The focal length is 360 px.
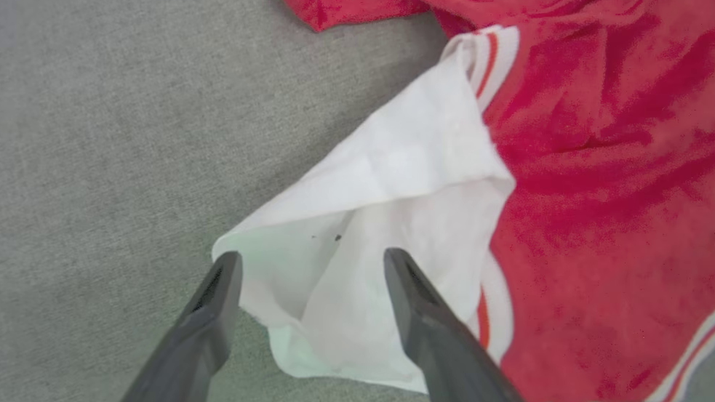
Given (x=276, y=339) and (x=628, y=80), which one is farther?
(x=628, y=80)

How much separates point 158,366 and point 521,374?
0.148 meters

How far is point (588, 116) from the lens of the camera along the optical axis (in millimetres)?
152

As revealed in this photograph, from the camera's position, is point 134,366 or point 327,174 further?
point 134,366

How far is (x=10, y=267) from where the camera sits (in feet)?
0.459

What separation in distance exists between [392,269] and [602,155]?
0.116 metres

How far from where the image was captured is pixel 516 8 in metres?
0.146

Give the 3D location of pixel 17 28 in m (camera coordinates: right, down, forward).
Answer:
(-0.178, -0.092, 0.162)

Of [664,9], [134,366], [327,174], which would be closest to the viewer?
[327,174]

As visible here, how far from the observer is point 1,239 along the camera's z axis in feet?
0.464

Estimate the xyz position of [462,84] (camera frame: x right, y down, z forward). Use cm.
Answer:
(3.3, -3.7, 11.6)

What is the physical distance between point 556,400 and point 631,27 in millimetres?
164

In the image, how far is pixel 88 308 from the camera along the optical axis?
0.140 m

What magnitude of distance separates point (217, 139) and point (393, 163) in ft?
0.285

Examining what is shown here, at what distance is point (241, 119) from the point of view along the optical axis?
0.158 m

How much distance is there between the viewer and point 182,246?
14.7cm

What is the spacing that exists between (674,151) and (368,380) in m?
0.160

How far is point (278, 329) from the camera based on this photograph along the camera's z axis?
0.447 feet

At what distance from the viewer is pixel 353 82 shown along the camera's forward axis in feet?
0.537

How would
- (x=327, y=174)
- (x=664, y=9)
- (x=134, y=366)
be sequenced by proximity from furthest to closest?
(x=664, y=9), (x=134, y=366), (x=327, y=174)

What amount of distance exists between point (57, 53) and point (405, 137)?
18.0cm

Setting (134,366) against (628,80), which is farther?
(628,80)

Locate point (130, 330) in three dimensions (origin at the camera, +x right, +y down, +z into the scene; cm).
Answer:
(-9.7, 5.6, 14.0)
